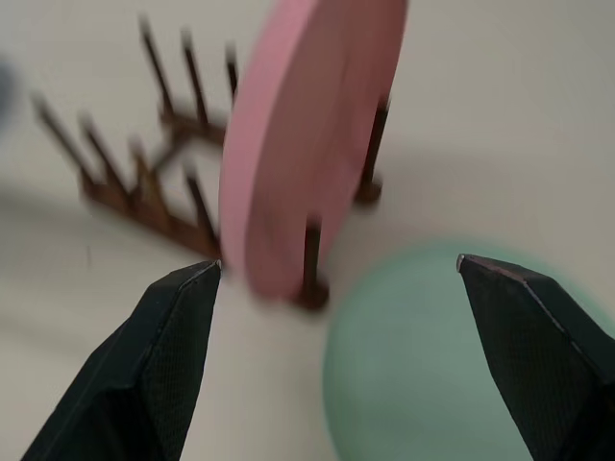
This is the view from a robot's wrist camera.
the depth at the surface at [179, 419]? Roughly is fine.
71 mm
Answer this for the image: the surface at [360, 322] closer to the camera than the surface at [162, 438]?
No
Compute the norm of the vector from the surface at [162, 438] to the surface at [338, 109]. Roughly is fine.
177 mm
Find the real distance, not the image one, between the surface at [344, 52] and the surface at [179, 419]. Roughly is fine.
166 mm
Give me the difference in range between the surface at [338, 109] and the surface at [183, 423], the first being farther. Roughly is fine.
130 mm
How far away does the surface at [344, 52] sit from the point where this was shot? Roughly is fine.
177 mm
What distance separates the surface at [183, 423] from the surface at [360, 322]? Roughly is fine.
187 mm
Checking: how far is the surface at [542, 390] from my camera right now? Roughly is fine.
69 mm
